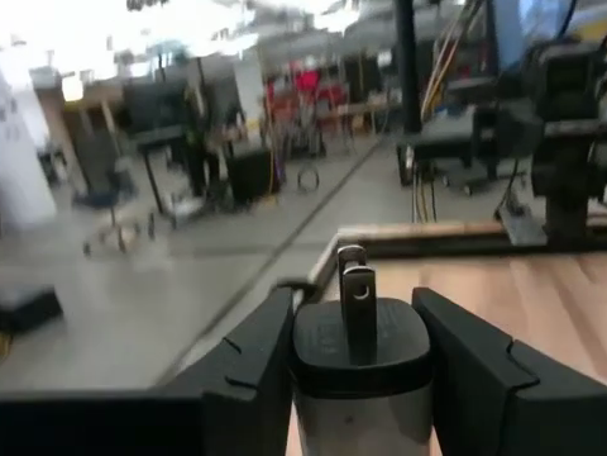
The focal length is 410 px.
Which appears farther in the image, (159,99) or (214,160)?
(214,160)

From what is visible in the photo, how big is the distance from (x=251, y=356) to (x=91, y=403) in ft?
0.114

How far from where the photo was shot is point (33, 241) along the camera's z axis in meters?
4.548

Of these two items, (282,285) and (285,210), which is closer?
(282,285)

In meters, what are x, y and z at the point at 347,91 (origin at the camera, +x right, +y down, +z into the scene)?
(0.535, -1.653, 4.980)

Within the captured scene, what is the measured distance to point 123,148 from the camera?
12.942 feet

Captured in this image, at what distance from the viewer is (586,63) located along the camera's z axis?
402 millimetres

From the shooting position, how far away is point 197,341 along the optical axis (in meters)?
2.119

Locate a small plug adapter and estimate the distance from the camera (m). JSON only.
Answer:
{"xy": [358, 361], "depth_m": 0.076}

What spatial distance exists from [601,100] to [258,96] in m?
4.799

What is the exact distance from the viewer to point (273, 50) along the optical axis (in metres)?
4.770

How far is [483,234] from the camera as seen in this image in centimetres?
66.5

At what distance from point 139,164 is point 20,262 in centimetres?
141.9

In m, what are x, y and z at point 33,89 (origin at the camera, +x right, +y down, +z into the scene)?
(-3.096, -1.589, 4.815)

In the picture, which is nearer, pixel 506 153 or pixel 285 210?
pixel 506 153

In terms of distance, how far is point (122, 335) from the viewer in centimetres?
233.6

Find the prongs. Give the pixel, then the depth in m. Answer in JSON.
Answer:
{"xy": [353, 285], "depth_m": 0.087}

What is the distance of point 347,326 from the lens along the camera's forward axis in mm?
86

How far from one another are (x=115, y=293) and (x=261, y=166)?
1.964 meters
